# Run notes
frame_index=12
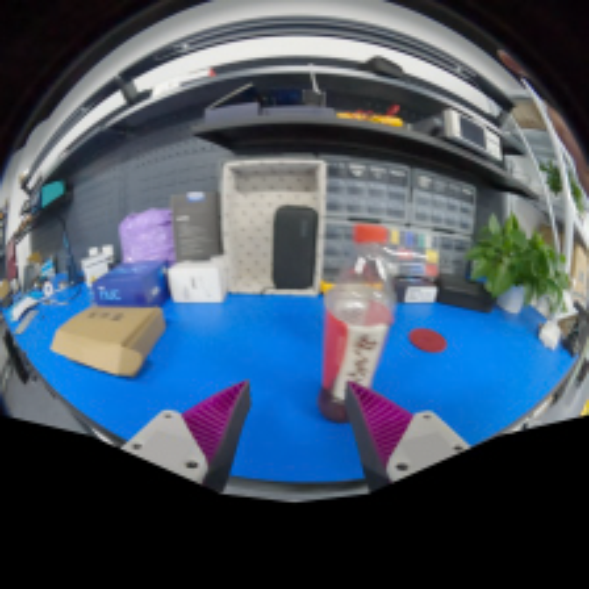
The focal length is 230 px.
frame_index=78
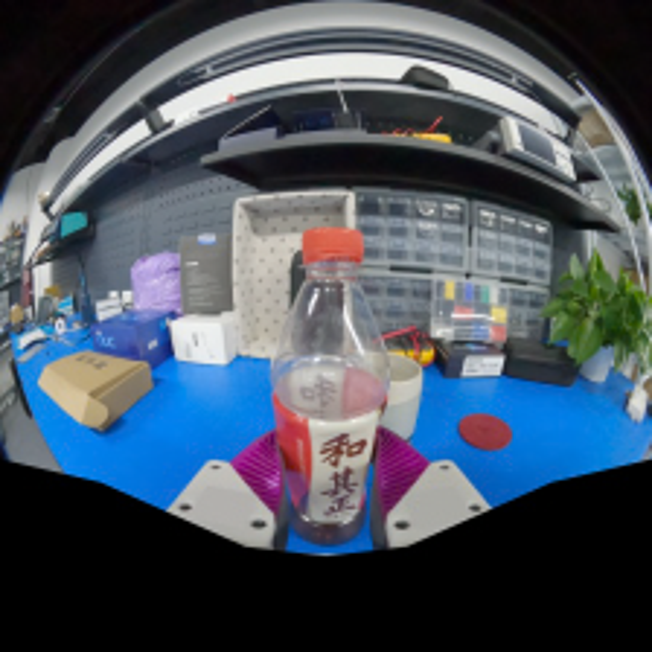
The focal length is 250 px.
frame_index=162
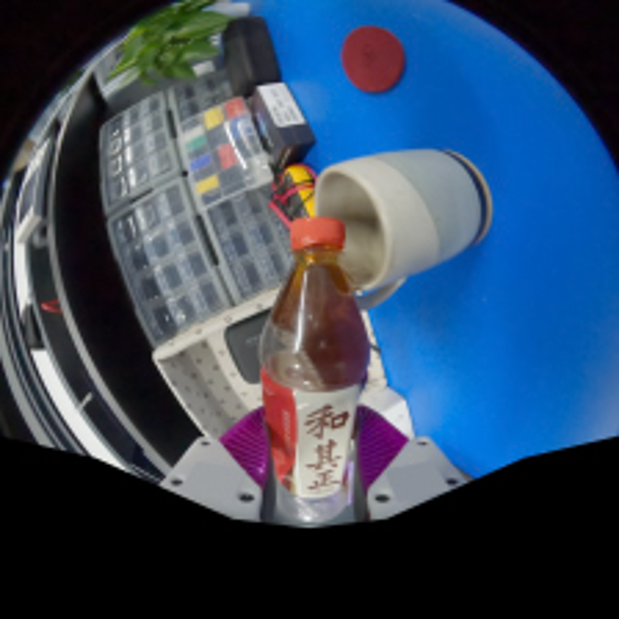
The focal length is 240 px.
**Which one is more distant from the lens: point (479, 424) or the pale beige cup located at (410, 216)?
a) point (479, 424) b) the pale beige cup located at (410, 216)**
a

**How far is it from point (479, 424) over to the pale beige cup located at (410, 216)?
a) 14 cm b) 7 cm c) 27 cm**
c

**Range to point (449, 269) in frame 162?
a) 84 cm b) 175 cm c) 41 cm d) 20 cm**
d

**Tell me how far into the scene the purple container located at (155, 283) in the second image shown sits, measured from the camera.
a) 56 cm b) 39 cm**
a

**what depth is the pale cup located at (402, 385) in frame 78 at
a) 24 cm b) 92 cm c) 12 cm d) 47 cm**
a

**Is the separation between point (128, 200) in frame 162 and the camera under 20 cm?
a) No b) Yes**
a

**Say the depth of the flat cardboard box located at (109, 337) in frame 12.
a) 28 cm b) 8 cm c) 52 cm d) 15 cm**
a

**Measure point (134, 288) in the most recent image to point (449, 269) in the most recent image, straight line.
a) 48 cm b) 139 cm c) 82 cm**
a

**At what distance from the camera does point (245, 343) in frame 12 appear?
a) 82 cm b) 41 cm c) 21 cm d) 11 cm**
b

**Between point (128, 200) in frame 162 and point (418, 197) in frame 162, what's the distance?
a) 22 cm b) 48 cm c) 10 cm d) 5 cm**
b

